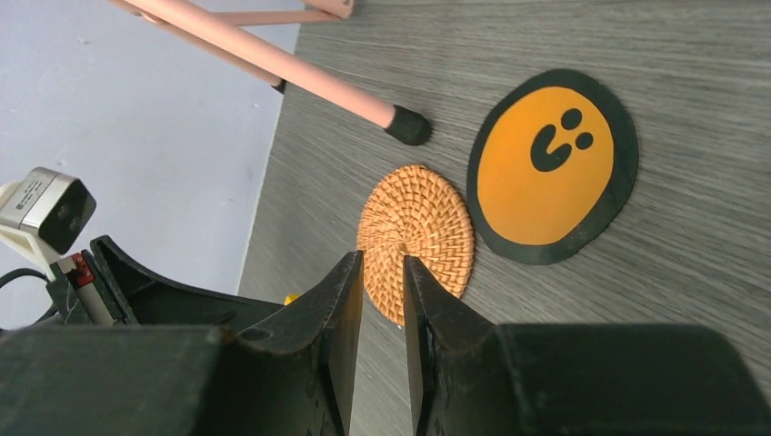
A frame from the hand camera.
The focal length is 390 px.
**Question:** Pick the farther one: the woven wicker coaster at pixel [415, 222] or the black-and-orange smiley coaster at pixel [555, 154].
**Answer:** The woven wicker coaster

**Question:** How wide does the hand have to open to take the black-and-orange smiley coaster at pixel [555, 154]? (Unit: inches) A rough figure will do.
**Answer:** 3 in

